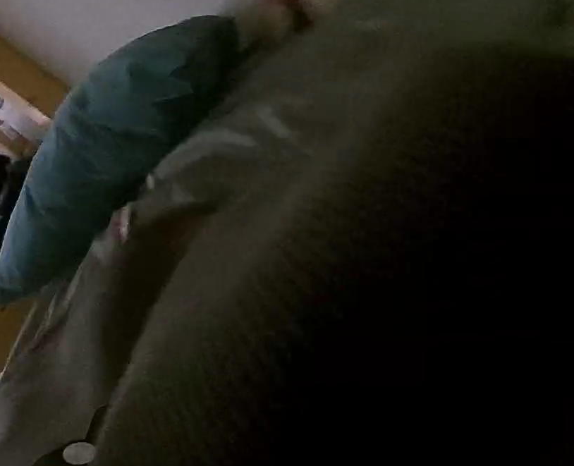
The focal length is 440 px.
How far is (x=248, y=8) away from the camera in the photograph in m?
0.567

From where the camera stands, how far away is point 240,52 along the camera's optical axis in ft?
1.658

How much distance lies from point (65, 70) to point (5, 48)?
16.8cm

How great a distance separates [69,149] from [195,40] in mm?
201

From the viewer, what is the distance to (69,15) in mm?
725

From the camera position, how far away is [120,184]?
477mm

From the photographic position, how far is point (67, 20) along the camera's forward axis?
73.5 centimetres

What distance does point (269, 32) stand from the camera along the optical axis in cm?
51.2

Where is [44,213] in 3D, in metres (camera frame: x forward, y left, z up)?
(0.480, 0.299, 0.029)

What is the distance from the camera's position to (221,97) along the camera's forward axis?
0.450 meters

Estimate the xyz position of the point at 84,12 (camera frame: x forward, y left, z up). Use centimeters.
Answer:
(71.6, 37.9, 45.3)

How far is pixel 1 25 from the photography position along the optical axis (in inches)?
29.53

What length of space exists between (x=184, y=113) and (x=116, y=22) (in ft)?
1.477

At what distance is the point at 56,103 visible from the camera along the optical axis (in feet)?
2.803

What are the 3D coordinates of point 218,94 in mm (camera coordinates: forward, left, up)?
(459, 72, 153)
